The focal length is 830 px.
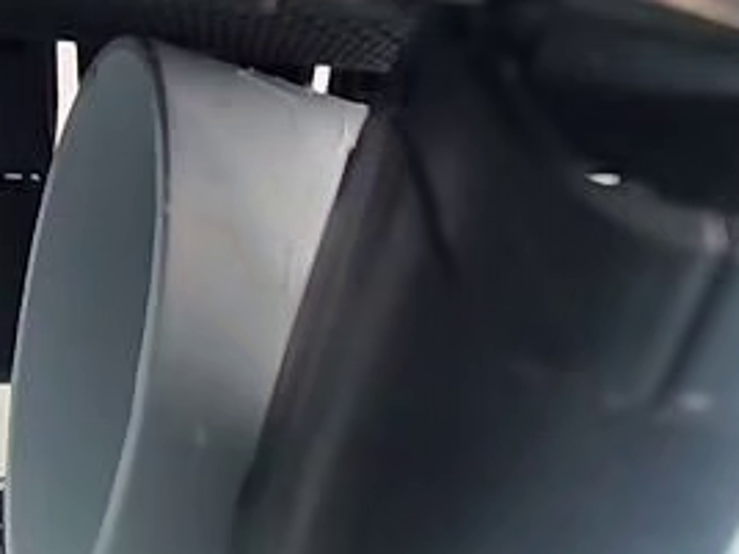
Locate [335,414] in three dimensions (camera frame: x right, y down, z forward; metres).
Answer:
(-0.003, 0.010, 0.063)

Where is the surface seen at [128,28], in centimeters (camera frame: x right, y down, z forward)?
(-2.9, -3.0, 9.8)

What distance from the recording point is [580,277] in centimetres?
5.4

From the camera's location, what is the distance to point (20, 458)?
0.131 m

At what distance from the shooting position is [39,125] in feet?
0.474

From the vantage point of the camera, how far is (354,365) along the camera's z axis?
0.201 ft

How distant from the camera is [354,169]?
0.063 meters

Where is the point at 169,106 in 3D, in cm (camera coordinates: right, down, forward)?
(-2.1, -1.8, 8.4)

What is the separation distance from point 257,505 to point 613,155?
4.1 centimetres

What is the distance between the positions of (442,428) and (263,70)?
6.5cm

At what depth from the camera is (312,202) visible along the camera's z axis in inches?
3.50

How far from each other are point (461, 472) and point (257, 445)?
0.022m

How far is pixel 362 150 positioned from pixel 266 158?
0.093ft

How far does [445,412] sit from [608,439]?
11 millimetres

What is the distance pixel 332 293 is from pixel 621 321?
20 mm

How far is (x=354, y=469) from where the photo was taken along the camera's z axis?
63 millimetres

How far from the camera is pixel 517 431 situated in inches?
2.33

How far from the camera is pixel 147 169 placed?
118mm
